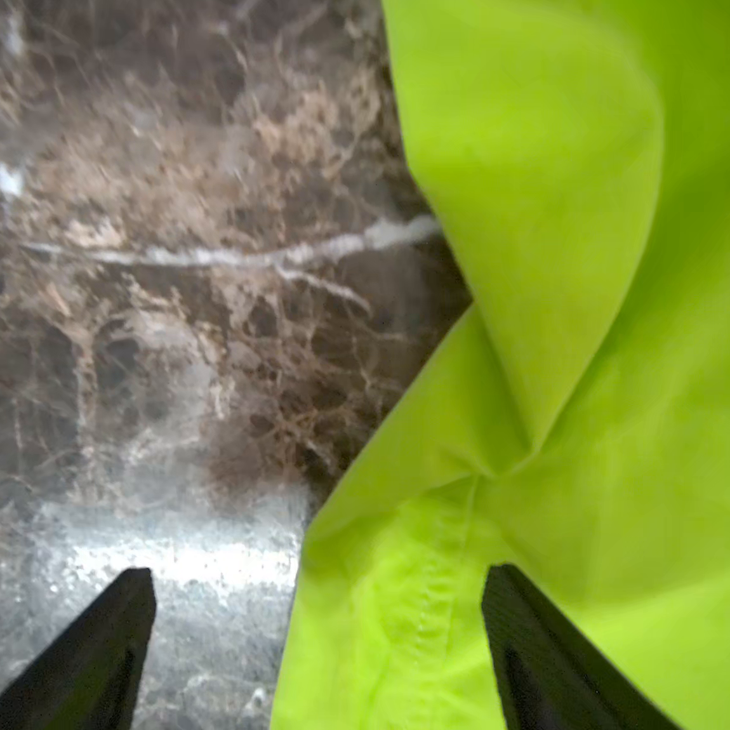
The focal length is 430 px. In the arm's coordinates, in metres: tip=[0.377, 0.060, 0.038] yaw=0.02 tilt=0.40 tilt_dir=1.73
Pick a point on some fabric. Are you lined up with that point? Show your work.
Fabric: at (654, 432)
Going straight down, the gripper lands at: (321, 544)
Gap right in the image ≈ 0.085 m
Gap up in the image ≈ 0.030 m
Image right, in the arm's axes = (cos(yaw), sin(yaw)) = (cos(0.02), sin(0.02)) = (1.000, 0.020)
Image up, in the arm's axes = (-sin(yaw), cos(yaw)) = (-0.020, 1.000)
Move = gap right × image right + gap up × image up = 0.085 × (1.000, 0.020) + 0.030 × (-0.020, 1.000) = (0.084, 0.032) m
New position = tip + move = (0.377, 0.060) + (0.084, 0.032) = (0.461, 0.092) m
Length of the move = √(0.084² + 0.032²) = 0.090 m
Lined up (within 0.02 m)? 0.090 ≥ 0.02, so no
